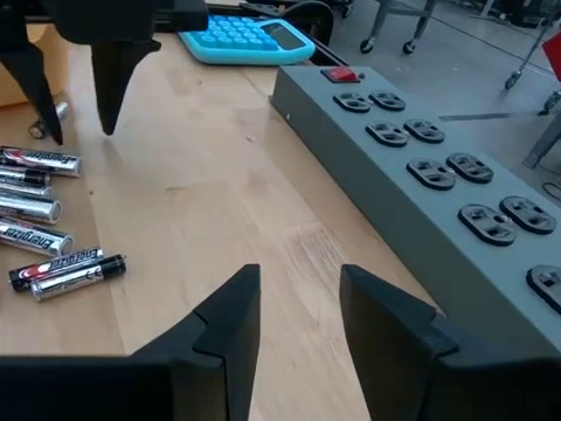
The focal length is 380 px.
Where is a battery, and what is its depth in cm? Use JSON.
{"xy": [21, 234], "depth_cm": 19.7}
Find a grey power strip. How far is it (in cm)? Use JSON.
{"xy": [530, 311], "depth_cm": 17.8}
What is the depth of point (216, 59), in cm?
41.4
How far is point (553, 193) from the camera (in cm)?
195.7
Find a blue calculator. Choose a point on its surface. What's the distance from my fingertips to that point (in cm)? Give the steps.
Where the fingertips would meet: at (303, 277), depth ≈ 10.9 cm
Blue calculator: at (247, 41), depth ≈ 42.8 cm
Ahead = object depth - fingertip depth = 42.8 - 10.9 = 31.9 cm
Right of the fingertips ≈ -3.2 cm
Down from the fingertips ≈ -21.2 cm
Straight-line distance = √(ahead² + right² + down²) = √(31.9² + (-3.2)² + (-21.2)²) = 38.4 cm
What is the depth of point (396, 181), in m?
0.241
